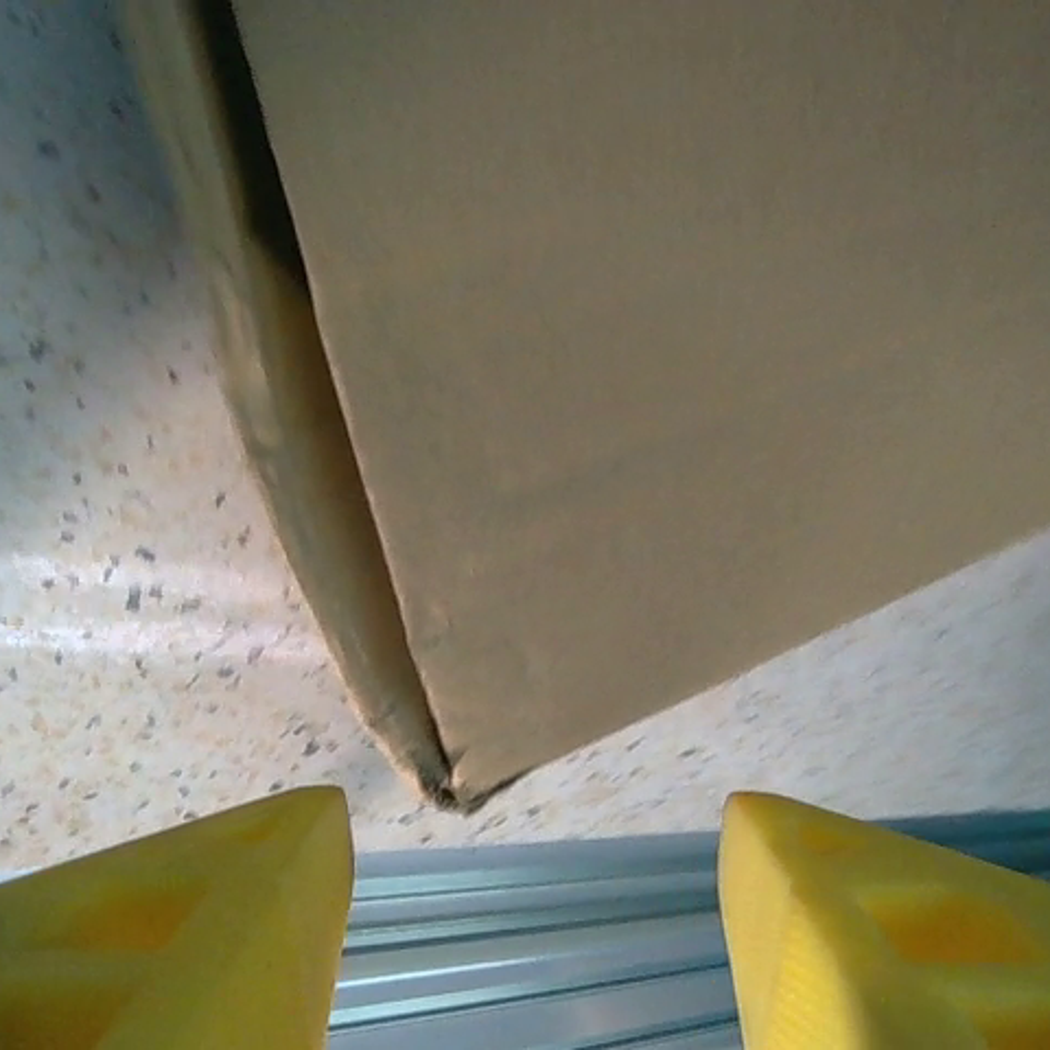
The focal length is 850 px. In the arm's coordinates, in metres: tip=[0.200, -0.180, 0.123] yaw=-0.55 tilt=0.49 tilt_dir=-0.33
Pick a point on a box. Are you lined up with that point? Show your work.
Box: pixel (661, 329)
Where the gripper would land: (361, 597)
Gap right in the picture: about 0.058 m
Gap up in the picture: about 0.043 m
Picture right, in the arm's axes = (cos(yaw), sin(yaw)) = (cos(-0.55), sin(-0.55)) = (0.853, -0.523)
Picture up, in the arm's axes = (-sin(yaw), cos(yaw)) = (0.523, 0.853)
Move = gap right * picture right + gap up * picture up = 0.058 * (0.853, -0.523) + 0.043 * (0.523, 0.853) = (0.072, 0.006) m
Target = tip + move = (0.200, -0.180) + (0.072, 0.006) = (0.272, -0.174) m
Length of the move = sqrt(0.072^2 + 0.006^2) = 0.072 m
Lined up (within 0.02 m)? 0.072 >= 0.02, so no
